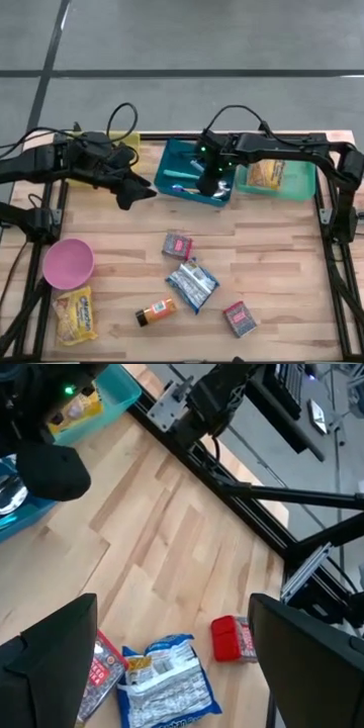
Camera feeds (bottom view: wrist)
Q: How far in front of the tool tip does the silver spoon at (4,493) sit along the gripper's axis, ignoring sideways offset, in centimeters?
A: approximately 27.9 centimeters
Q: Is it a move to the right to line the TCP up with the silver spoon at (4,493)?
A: no
